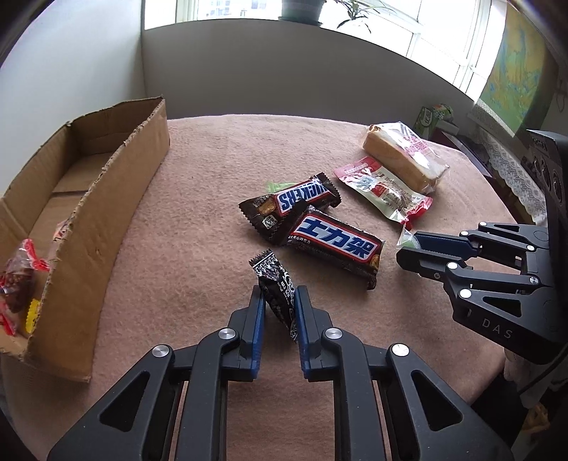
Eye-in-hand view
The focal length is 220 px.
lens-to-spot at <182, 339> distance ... 0.11m.
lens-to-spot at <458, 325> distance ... 0.13m.
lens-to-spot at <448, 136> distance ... 0.67m.
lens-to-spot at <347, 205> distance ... 0.20m.
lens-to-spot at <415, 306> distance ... 0.14m.
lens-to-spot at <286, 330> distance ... 0.12m.
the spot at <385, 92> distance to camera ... 0.67m.
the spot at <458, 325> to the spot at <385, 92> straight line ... 0.89m.
